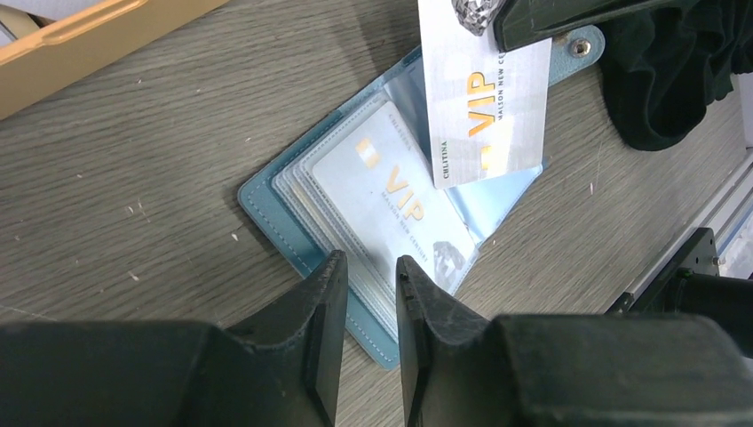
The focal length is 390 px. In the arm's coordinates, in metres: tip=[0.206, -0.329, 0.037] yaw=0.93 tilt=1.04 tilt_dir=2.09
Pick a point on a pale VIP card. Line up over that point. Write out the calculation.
Pale VIP card: at (372, 175)
Spot straight below the gripper: (363, 261)
Error right in the picture ≈ 0.004 m
Error up in the picture ≈ 0.034 m
Picture right, in the arm's axes = (cos(yaw), sin(yaw)) = (cos(0.93), sin(0.93)) = (0.598, 0.802)
Picture up, in the arm's axes = (-sin(yaw), cos(yaw)) = (-0.802, 0.598)
Move = error right × picture right + error up × picture up = 0.004 × (0.598, 0.802) + 0.034 × (-0.802, 0.598) = (-0.025, 0.024) m
New position = tip + move = (0.206, -0.329) + (-0.025, 0.024) = (0.181, -0.305) m
Length of the move = √((-0.025)² + 0.024²) = 0.035 m
Already lined up (within 0.02 m)? 0.035 ≥ 0.02, so no
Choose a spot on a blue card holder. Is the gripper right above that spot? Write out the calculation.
Blue card holder: at (485, 199)
Spot straight below the gripper: (363, 261)
Error right in the picture ≈ 0.078 m
Error up in the picture ≈ 0.029 m
Picture right, in the arm's axes = (cos(yaw), sin(yaw)) = (cos(0.93), sin(0.93)) = (0.598, 0.802)
Picture up, in the arm's axes = (-sin(yaw), cos(yaw)) = (-0.802, 0.598)
Move = error right × picture right + error up × picture up = 0.078 × (0.598, 0.802) + 0.029 × (-0.802, 0.598) = (0.023, 0.080) m
New position = tip + move = (0.206, -0.329) + (0.023, 0.080) = (0.229, -0.249) m
Length of the move = √(0.023² + 0.080²) = 0.083 m
Lined up (within 0.02 m)? 0.083 ≥ 0.02, so no
